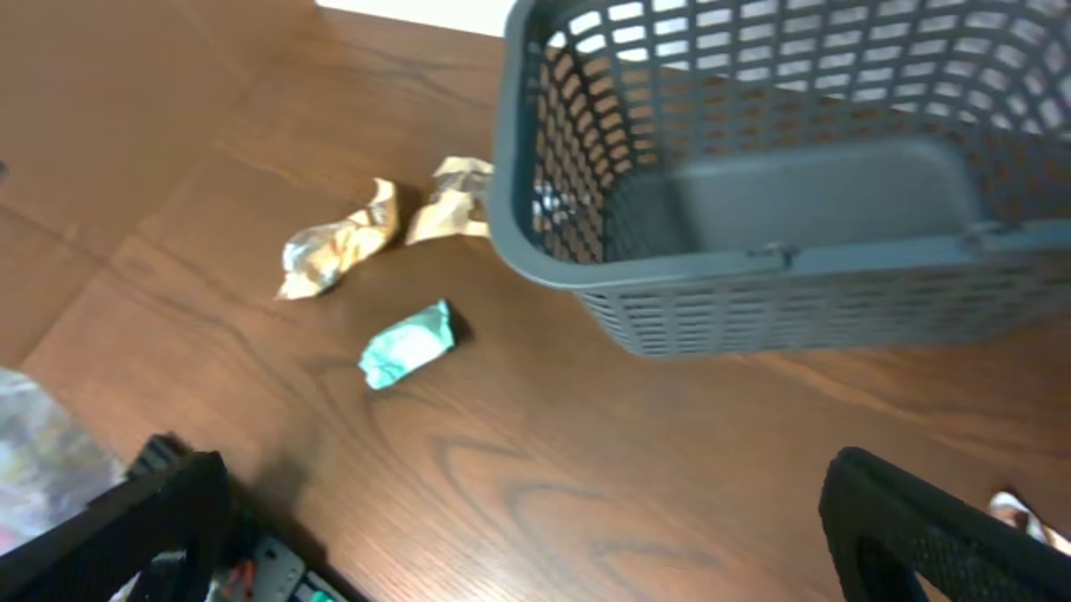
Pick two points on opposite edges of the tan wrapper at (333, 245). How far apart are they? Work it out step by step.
True span ≈ 17.1 cm
Endpoints: (284, 280), (397, 202)
Span in the image = sqrt((397 - 284)^2 + (280 - 202)^2) = 137 px
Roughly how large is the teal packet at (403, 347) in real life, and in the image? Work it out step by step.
True span ≈ 10.9 cm
Endpoints: (366, 371), (449, 320)
Span in the image = sqrt((449 - 366)^2 + (371 - 320)^2) = 97 px
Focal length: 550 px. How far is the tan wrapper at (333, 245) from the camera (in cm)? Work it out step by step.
Distance from the camera = focal length * true span / span in the image = 550 * 17.1 / 137 = 68.6 cm
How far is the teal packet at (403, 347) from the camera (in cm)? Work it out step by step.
Distance from the camera = focal length * true span / span in the image = 550 * 10.9 / 97 = 61.8 cm
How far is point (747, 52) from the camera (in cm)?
48.9
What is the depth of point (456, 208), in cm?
66.3
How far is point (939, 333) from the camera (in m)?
0.441
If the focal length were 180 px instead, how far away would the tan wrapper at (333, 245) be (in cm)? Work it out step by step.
Distance from the camera = focal length * true span / span in the image = 180 * 17.1 / 137 = 22.5 cm
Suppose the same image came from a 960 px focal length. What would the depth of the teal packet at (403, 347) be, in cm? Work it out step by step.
Distance from the camera = focal length * true span / span in the image = 960 * 10.9 / 97 = 107.9 cm
